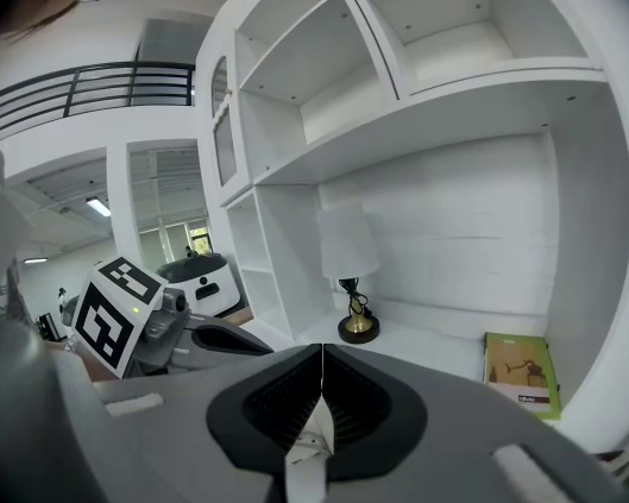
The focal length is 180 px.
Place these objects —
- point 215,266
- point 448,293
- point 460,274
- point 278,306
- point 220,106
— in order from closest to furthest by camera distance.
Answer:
1. point 460,274
2. point 448,293
3. point 220,106
4. point 278,306
5. point 215,266

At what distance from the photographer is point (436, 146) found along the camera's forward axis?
34.2cm

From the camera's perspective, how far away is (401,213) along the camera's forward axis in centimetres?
46.4

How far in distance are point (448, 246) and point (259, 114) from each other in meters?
0.667

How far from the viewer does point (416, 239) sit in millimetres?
450

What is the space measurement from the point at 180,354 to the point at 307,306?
503 mm

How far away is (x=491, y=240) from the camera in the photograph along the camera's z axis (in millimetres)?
312

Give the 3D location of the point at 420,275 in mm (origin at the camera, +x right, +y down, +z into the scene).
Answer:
(302, 67, 462)

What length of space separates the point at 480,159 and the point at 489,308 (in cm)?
37.0

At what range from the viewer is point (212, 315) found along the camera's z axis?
3.623 ft

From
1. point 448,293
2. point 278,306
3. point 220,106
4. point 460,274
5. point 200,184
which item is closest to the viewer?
point 460,274

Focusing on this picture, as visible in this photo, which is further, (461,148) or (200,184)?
(200,184)

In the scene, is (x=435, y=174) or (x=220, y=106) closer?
(x=435, y=174)

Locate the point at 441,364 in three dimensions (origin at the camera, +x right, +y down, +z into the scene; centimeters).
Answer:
(29.9, 26.9, 32.4)

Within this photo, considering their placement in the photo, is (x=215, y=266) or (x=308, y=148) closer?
(x=308, y=148)

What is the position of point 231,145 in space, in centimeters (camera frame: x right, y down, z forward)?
(-27.1, -34.0, 51.4)

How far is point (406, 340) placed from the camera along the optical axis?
43.2 cm

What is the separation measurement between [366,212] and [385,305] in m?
0.307

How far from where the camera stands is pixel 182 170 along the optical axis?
2464 mm

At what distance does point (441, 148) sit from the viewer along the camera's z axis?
0.343 metres

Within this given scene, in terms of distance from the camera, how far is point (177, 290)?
16.3 centimetres

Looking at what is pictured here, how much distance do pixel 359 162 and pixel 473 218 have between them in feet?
1.043
